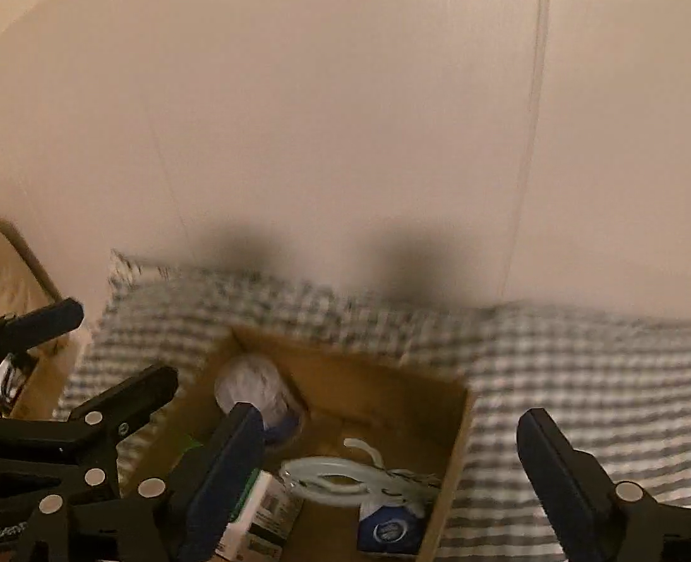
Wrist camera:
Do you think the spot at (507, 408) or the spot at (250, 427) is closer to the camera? spot at (250, 427)
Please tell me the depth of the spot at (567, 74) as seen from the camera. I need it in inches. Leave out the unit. 10.0
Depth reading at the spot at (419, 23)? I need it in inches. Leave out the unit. 10.5
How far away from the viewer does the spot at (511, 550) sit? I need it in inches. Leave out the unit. 9.2
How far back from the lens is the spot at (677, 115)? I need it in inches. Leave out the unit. 9.1
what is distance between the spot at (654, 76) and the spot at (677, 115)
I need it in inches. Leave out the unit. 1.8
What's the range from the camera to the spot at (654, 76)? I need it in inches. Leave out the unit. 8.7
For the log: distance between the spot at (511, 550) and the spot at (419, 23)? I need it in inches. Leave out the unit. 17.0
